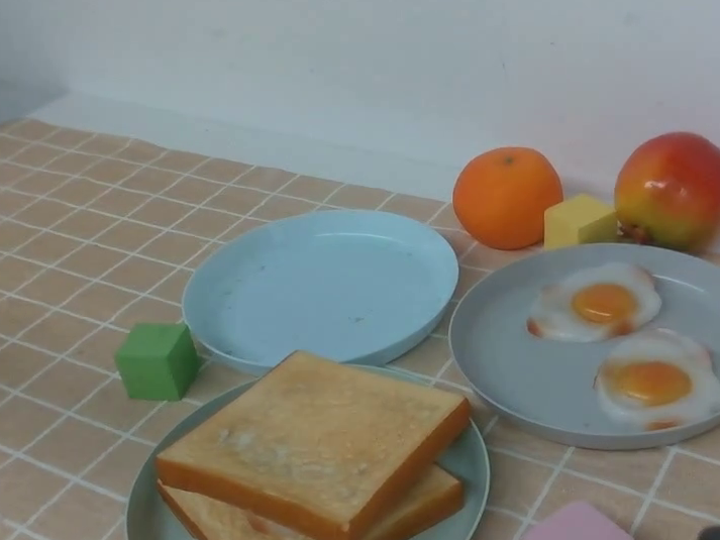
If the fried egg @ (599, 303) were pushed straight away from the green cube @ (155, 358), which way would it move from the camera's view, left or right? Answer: right
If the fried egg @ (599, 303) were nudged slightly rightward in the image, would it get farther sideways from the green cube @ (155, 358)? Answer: yes
